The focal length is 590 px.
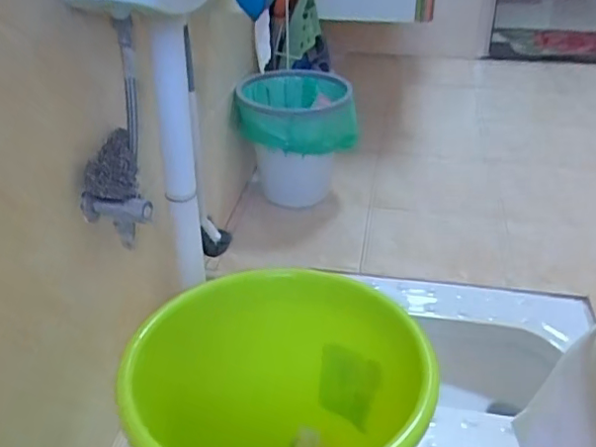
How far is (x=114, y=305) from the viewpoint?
2.635ft

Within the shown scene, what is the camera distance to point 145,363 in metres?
0.694

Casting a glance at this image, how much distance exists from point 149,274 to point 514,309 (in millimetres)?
711

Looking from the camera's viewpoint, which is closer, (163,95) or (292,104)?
(163,95)

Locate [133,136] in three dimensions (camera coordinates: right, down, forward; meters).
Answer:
(-0.211, -0.111, 0.763)

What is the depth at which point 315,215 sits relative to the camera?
1422 millimetres

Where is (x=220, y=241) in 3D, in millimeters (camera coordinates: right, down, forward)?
(-148, 35, 1136)

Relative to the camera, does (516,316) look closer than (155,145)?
No

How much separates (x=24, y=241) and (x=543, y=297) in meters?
0.973

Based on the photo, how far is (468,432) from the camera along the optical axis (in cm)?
89.9

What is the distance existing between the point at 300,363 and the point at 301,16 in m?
0.912

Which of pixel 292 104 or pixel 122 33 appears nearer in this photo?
pixel 122 33

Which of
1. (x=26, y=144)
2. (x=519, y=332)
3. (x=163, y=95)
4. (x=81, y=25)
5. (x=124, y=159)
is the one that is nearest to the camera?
(x=26, y=144)

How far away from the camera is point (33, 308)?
0.632 metres

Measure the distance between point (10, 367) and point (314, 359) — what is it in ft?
1.133

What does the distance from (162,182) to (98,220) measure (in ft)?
0.560

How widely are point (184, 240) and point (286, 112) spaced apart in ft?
1.339

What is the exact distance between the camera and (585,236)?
55.80 inches

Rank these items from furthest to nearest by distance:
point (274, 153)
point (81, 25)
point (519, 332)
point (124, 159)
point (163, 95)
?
1. point (274, 153)
2. point (519, 332)
3. point (163, 95)
4. point (124, 159)
5. point (81, 25)

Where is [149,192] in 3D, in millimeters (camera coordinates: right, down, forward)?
(-227, -48, 908)

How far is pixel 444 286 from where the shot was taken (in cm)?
119.0

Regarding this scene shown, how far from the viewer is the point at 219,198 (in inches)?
56.48

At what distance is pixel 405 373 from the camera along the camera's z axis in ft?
2.464
